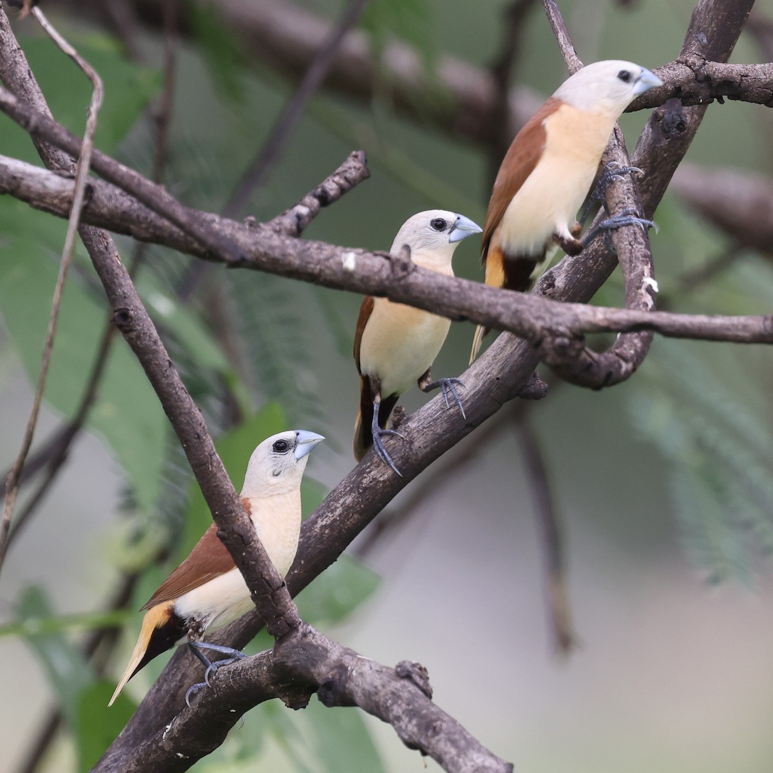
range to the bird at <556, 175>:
405 millimetres
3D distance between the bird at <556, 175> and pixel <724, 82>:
76 millimetres
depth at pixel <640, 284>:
377 millimetres
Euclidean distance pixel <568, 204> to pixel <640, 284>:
43 millimetres
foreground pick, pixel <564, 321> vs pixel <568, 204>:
Pixel <564, 321>
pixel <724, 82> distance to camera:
440 millimetres
